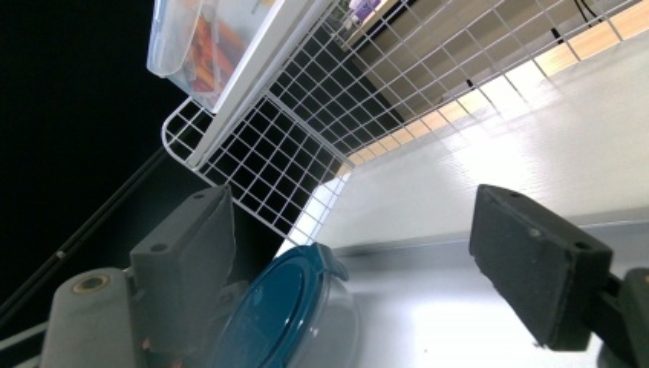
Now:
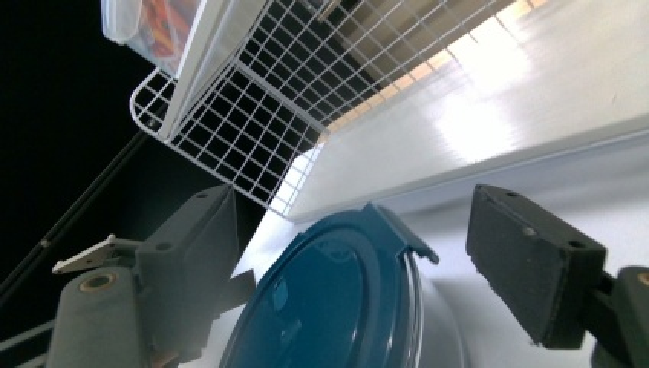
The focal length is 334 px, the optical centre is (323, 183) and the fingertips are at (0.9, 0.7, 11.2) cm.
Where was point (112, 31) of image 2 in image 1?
[156, 66]
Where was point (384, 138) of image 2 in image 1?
[415, 180]
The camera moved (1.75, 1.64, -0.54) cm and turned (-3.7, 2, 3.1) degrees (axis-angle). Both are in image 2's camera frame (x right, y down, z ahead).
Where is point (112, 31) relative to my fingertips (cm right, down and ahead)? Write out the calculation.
Match in image 1: (156, 66)
Lens distortion: small
Corrected for the turn = (156, 66) rotated by (3.7, -2, -3.1) degrees = (130, 49)
Parallax in x = 130 - 112 = 18 px
Pixels from centre = 130 - 323 = -193 px
Depth = (focal length × move right - pixels from centre × move ahead) / parallax = (334 × 1.75 - (-193) × (-0.54)) / 18 = (584.5 - 104.22) / 18 = 480.28 / 18 = 26.7 cm
Right of the camera ≈ -17.1 cm
Down from the camera ≈ -12.3 cm
Offset = (right, down, depth) - fingertips = (-17.1, -12.3, 26.7) - (0.9, 0.7, 11.2) = (-18.0, -13.0, 15.5) cm
Would closing now pinch that exact spot? no
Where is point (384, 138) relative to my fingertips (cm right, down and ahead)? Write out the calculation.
Match in image 1: (415, 180)
Lens distortion: small
Corrected for the turn = (415, 180) rotated by (3.7, -2, -3.1) degrees = (402, 154)
Parallax in x = 402 - 384 = 18 px
Pixels from centre = 402 - 323 = 79 px
Depth = (focal length × move right - pixels from centre × move ahead) / parallax = (334 × 1.75 - 79 × (-0.54)) / 18 = (584.5 - (-42.66)) / 18 = 627.16 / 18 = 34.8 cm
Right of the camera = (x - centre x) × depth / focal length = (384 - 323) × 34.8 / 334 = 6.4 cm
Down from the camera = (y - centre y) × depth / focal length = (138 - 183) × 34.8 / 334 = -4.7 cm
Offset = (right, down, depth) - fingertips = (6.4, -4.7, 34.8) - (0.9, 0.7, 11.2) = (5.5, -5.4, 23.6) cm
Would closing now pinch that exact spot? no
